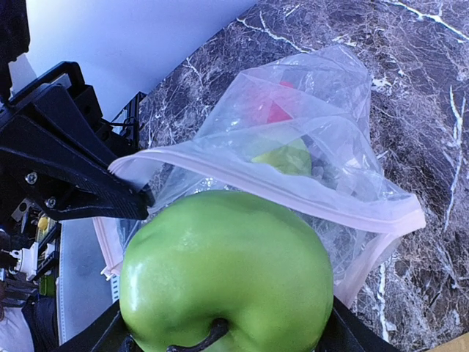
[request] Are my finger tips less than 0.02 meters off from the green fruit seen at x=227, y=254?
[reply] Nope
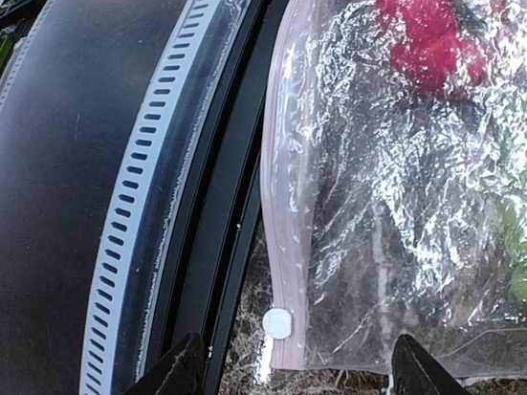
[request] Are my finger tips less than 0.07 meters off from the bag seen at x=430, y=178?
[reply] Nope
